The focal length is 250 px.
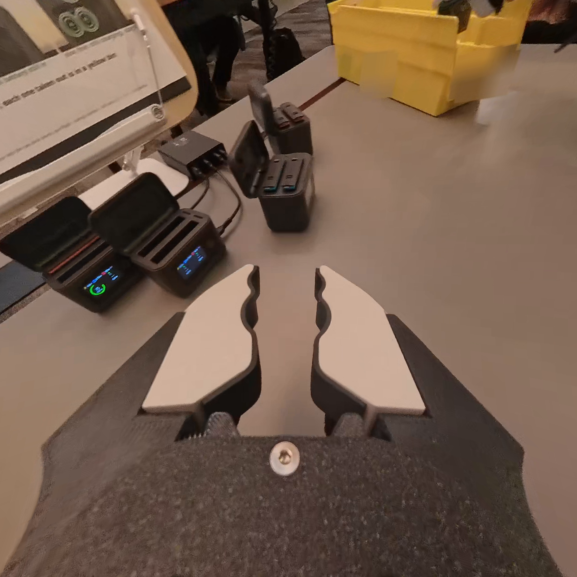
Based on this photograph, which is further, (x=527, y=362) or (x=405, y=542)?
(x=527, y=362)

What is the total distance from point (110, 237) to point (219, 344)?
210 millimetres

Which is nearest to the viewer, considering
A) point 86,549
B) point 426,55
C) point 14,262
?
point 86,549

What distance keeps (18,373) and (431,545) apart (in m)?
0.35

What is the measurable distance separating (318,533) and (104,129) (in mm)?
348

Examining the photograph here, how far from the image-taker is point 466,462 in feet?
0.17

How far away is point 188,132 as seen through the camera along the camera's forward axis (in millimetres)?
421

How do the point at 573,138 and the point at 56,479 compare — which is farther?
the point at 573,138

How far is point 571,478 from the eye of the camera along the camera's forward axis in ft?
0.44

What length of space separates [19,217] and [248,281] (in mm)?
305

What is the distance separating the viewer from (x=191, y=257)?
0.777 ft

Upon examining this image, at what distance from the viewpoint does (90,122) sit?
0.802ft

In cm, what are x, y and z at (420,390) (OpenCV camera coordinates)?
(3.5, 2.7, 6.7)

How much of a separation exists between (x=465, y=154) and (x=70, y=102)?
0.42 m

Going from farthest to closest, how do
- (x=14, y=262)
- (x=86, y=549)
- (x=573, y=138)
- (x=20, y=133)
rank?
(x=14, y=262)
(x=573, y=138)
(x=20, y=133)
(x=86, y=549)

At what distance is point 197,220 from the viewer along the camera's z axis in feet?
0.79

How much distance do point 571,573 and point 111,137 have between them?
0.44 meters

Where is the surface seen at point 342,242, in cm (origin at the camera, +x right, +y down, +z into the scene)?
(5.6, -4.8, 25.8)

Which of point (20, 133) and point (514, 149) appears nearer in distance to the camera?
point (20, 133)

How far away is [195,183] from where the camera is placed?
379 mm

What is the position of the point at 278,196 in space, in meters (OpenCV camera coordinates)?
(-0.009, -0.089, 0.241)

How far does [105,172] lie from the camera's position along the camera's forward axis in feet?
1.52

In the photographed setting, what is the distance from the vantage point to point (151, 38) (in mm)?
260
